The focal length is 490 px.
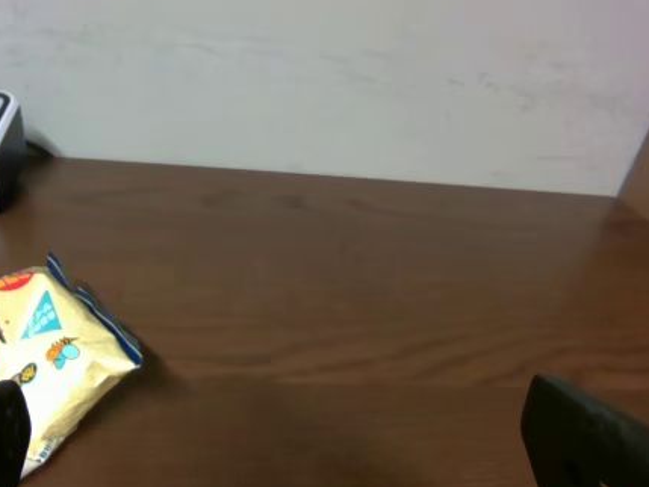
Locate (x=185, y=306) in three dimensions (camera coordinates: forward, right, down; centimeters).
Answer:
(37.4, -10.9, 4.9)

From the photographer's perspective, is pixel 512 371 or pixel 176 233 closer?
pixel 512 371

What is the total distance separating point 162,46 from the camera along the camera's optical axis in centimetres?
52.9

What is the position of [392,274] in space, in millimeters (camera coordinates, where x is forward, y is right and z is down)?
(467, 62, 29)

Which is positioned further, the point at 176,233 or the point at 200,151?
the point at 200,151

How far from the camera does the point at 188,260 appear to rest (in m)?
0.428

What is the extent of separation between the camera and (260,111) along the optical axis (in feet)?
1.929

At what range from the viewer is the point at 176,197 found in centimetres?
52.8

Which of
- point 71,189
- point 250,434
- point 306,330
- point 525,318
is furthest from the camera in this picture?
point 71,189

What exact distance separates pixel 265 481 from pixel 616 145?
663 mm

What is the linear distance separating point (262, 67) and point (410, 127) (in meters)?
0.201

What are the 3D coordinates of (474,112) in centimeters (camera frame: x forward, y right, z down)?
(64.1, 18.5, -16.4)

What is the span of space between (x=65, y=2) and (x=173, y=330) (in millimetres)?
385

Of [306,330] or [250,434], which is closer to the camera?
[250,434]

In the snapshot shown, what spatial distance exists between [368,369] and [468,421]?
7.1 cm

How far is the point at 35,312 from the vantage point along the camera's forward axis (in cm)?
25.6

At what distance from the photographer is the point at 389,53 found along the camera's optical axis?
1.915 feet

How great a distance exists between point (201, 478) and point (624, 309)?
41.6 centimetres

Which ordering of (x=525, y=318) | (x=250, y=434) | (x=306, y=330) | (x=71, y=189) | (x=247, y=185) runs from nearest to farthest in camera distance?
(x=250, y=434) < (x=306, y=330) < (x=525, y=318) < (x=71, y=189) < (x=247, y=185)

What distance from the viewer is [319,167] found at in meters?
0.640

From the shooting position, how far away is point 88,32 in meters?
0.507

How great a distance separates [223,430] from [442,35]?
0.501m

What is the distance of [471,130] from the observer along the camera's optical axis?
0.654 m
